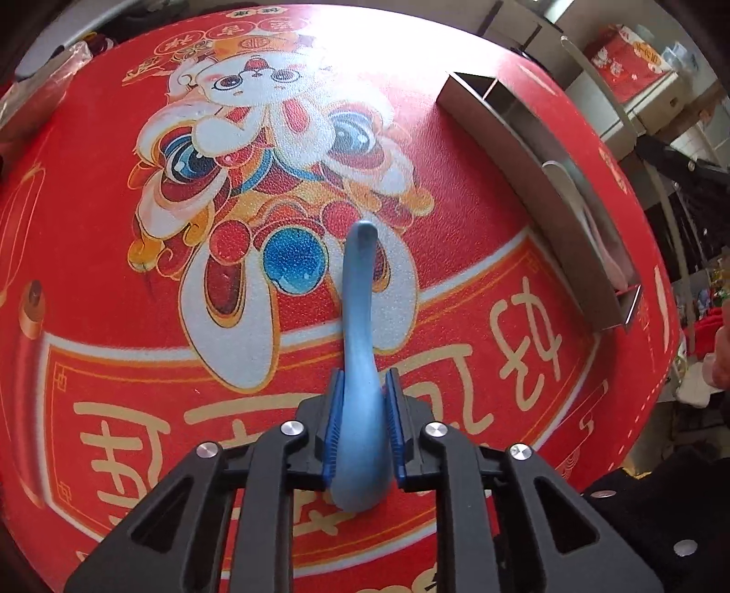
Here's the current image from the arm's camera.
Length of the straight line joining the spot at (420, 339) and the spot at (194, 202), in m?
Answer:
Roughly 0.155 meters
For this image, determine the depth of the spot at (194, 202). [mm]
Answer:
Roughly 138 millimeters
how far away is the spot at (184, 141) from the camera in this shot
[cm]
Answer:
Roughly 14.7 centimeters
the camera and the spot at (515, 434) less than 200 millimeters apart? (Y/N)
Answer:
Y
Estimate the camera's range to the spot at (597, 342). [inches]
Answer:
Roughly 7.6 inches
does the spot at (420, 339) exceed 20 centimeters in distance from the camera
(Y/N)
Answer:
N
